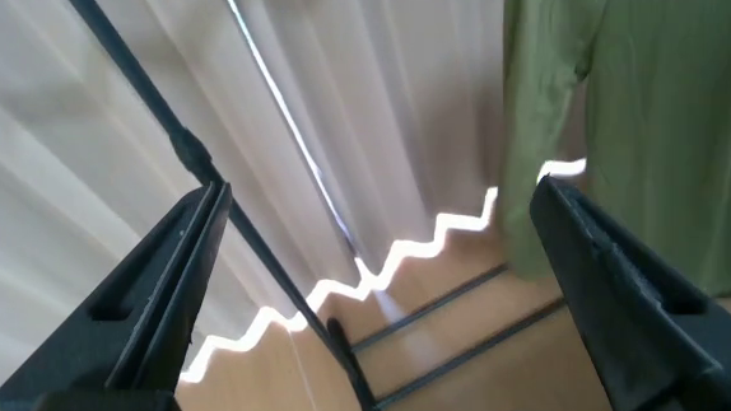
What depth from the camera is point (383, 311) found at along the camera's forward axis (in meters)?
1.18

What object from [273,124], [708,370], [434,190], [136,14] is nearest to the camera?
[708,370]

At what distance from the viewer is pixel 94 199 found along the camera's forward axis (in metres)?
0.73

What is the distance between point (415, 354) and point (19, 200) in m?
0.92

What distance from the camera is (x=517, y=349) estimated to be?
1054 mm

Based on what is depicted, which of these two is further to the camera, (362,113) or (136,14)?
(362,113)

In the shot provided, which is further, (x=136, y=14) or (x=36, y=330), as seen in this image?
(x=36, y=330)

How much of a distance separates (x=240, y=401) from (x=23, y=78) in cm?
91.2

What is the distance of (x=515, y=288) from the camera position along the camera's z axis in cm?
115.7

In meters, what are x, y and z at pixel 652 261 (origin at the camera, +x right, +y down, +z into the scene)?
(0.099, 0.020, 0.146)

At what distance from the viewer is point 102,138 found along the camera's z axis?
668mm

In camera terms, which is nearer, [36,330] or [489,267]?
[36,330]

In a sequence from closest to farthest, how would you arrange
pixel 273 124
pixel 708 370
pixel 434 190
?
pixel 708 370 → pixel 273 124 → pixel 434 190

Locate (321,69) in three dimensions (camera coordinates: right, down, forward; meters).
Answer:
(-0.081, -0.248, 0.753)

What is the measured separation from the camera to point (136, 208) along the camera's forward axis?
77.6cm

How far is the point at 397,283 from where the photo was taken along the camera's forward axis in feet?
4.04

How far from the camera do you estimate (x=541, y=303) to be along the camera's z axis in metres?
1.11

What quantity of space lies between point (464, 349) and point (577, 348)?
0.27m

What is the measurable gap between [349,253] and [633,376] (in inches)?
39.36

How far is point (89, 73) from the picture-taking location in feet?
1.97

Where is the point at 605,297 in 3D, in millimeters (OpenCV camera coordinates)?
(86, 33, 151)

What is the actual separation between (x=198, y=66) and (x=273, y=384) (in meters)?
0.85

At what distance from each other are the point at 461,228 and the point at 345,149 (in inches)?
20.52
